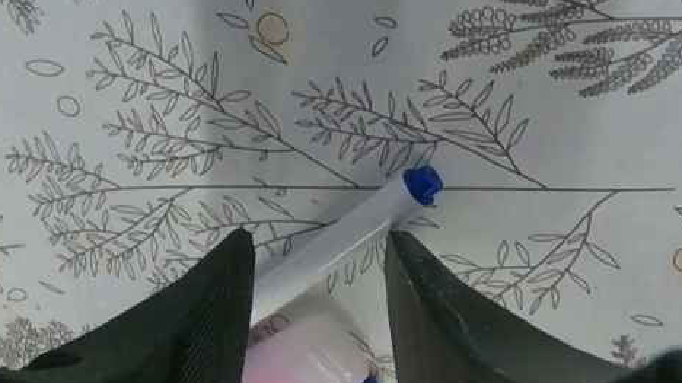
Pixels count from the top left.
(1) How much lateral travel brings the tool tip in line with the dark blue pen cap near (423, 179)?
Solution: right: 2.4 centimeters
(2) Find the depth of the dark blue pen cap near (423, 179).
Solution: about 14.6 centimeters
